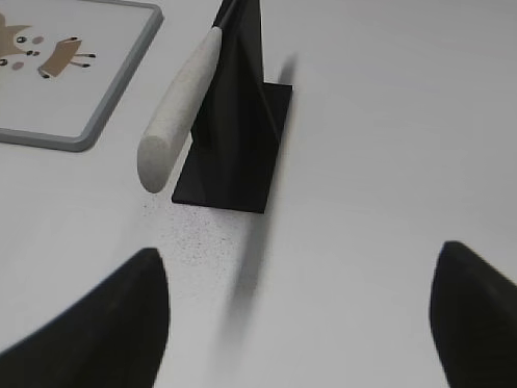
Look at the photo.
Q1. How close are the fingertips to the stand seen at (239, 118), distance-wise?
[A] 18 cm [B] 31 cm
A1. B

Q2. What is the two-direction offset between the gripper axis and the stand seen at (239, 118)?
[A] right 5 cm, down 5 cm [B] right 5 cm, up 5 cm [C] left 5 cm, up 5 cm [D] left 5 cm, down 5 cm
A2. D

